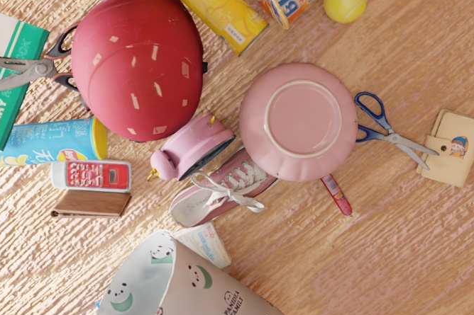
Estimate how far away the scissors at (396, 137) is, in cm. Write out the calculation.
Edge pixels: (354, 97), (429, 168)
True size across the line of sight ≈ 16.7 cm
Size in the image = √((429 − 354)² + (168 − 97)²) = 103 px
Focal length ≈ 650 px
Distance from the camera = focal length × true size ÷ size in the image = 650 × 16.7 ÷ 103 = 105.4 cm
